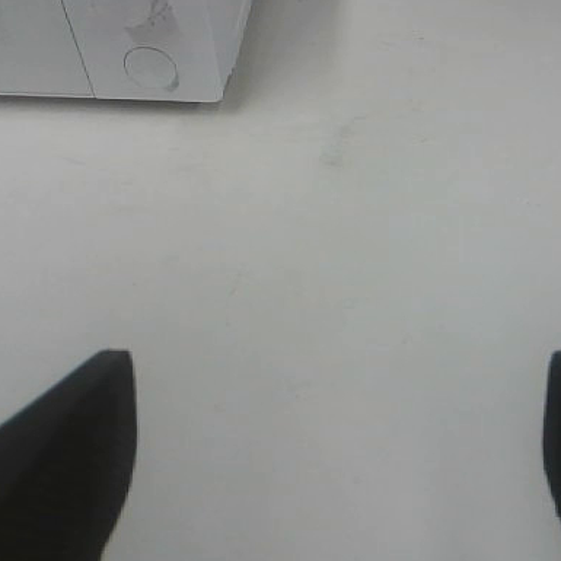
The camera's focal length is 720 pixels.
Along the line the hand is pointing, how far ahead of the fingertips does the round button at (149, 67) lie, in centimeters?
Approximately 41.2 cm
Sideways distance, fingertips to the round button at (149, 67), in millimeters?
Left: 126 mm
